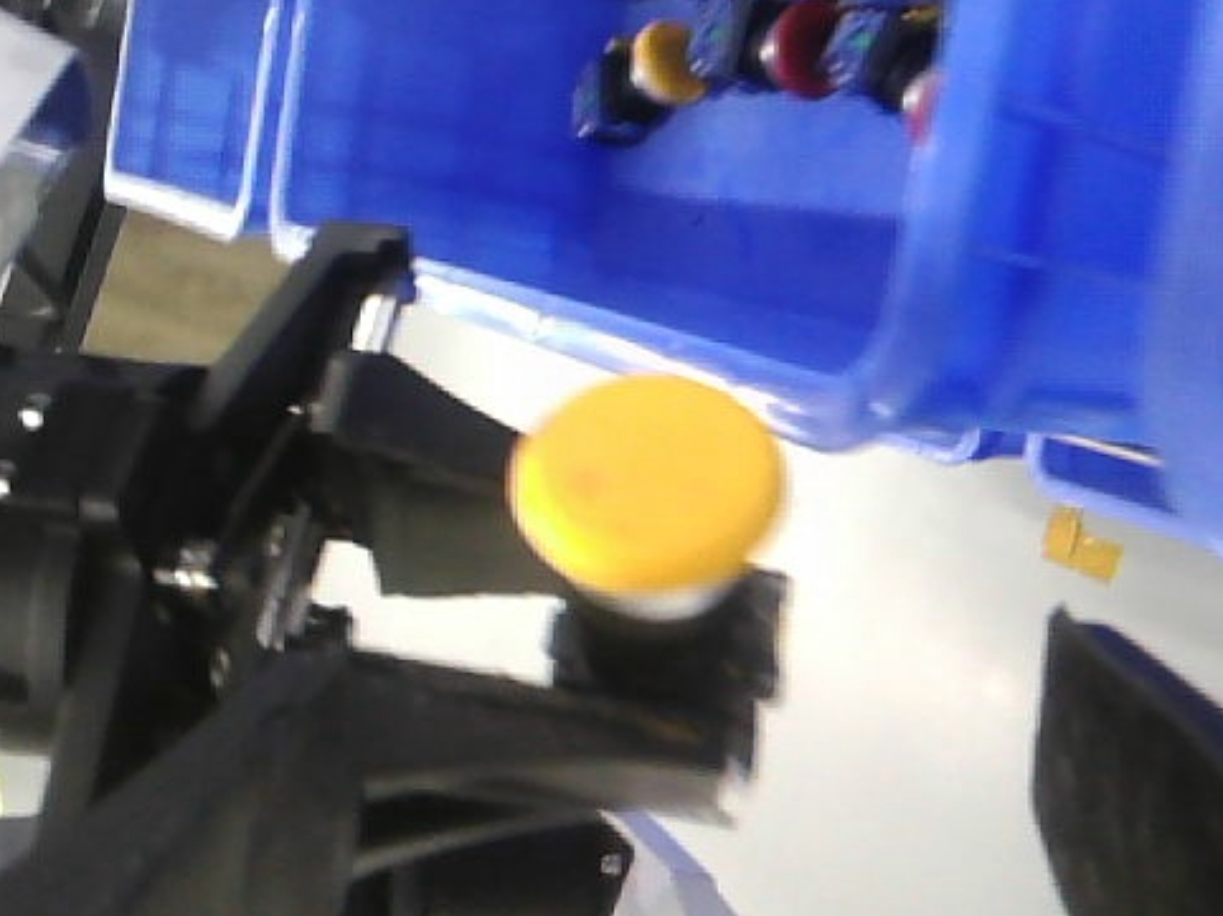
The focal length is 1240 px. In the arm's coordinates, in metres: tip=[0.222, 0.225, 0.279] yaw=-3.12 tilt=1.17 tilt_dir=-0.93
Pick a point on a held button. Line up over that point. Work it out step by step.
Held button: pixel (645, 478)
Where the gripper would land: (1214, 802)
Offset right in the image ≈ -0.035 m
Offset up in the image ≈ 0.043 m
Image right, in the arm's axes = (cos(yaw), sin(yaw)) = (cos(-3.12), sin(-3.12)) = (-1.000, -0.022)
Image up, in the arm's axes = (-sin(yaw), cos(yaw)) = (0.022, -1.000)
Move = offset right × image right + offset up × image up = -0.035 × (-1.000, -0.022) + 0.043 × (0.022, -1.000) = (0.036, -0.042) m
New position = tip + move = (0.222, 0.225) + (0.036, -0.042) = (0.258, 0.183) m
Distance to move = √(0.036² + (-0.042)²) = 0.055 m
Lined up already (within 0.02 m)? 0.055 ≥ 0.02, so no
